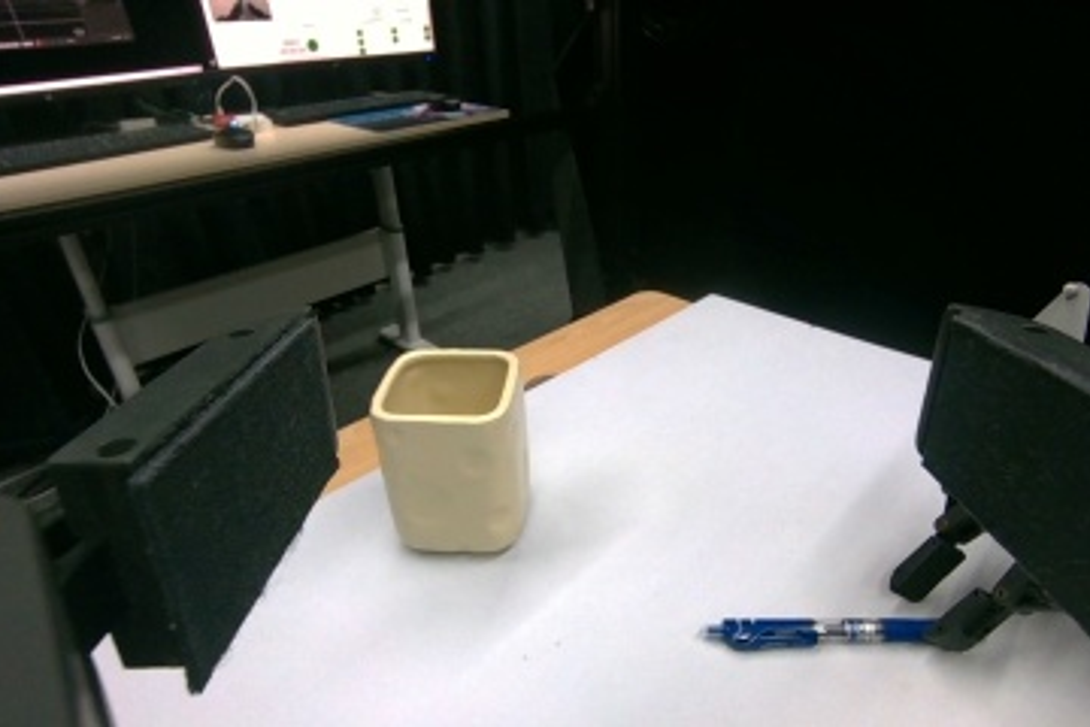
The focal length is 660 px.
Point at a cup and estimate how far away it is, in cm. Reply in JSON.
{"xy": [449, 428], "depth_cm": 36.4}
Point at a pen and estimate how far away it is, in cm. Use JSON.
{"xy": [749, 634], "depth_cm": 35.2}
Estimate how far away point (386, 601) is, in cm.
39.0
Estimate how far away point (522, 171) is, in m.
2.784
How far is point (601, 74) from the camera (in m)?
1.495
